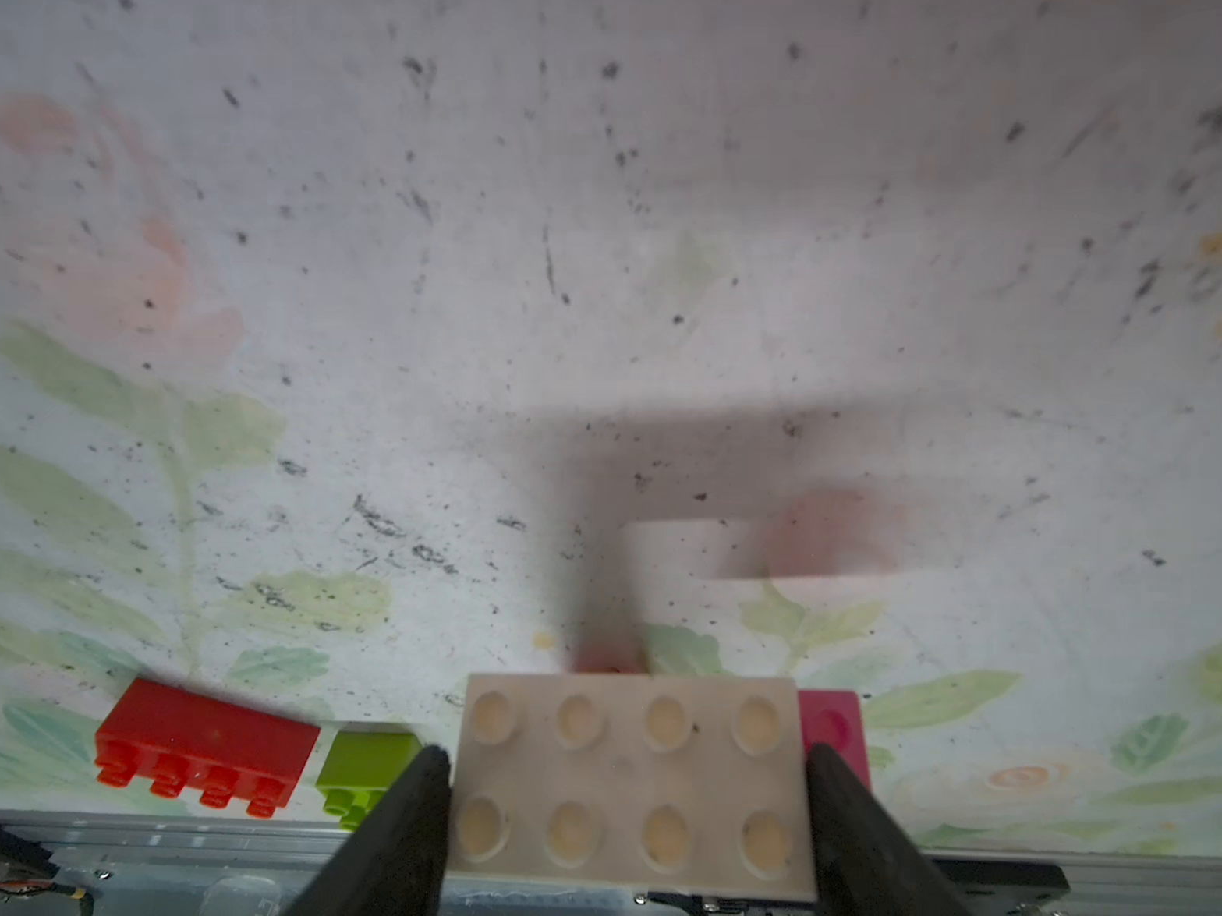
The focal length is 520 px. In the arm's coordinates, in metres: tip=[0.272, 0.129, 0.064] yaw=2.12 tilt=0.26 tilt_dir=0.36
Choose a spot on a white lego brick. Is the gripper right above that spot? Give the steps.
White lego brick: at (635, 781)
Spot straight below the gripper: (642, 542)
Gap right in the image ≈ 0.001 m
Gap up in the image ≈ 0.015 m (measured parallel to the ground, though from here the point appears below the landing spot)
Image right, in the arm's axes = (cos(yaw), sin(yaw)) = (cos(2.12), sin(2.12)) = (-0.522, 0.853)
Image up, in the arm's axes = (-sin(yaw), cos(yaw)) = (-0.853, -0.522)
Move = gap right · image right + gap up · image up = 0.001 · (-0.522, 0.853) + 0.015 · (-0.853, -0.522) = (-0.013, -0.007) m
Target = tip + move = (0.272, 0.129) + (-0.013, -0.007) = (0.259, 0.122) m
Length of the move = √((-0.013)² + (-0.007)²) = 0.015 m
Lined up (within 0.02 m)? 0.015 < 0.02, so yes
